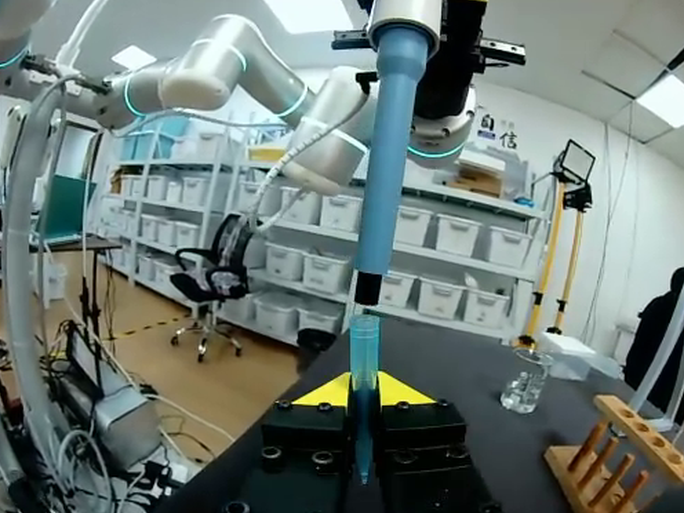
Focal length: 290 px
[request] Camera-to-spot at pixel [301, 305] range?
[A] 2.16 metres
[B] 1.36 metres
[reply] [A] 2.16 metres
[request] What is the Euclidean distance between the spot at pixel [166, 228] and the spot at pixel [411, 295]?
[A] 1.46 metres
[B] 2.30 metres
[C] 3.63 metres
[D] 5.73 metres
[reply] [B] 2.30 metres
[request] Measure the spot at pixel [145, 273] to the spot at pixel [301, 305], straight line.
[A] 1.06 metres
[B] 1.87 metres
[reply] [B] 1.87 metres
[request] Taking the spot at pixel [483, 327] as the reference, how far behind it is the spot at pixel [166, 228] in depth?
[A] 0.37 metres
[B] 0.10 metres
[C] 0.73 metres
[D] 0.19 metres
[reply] [C] 0.73 metres
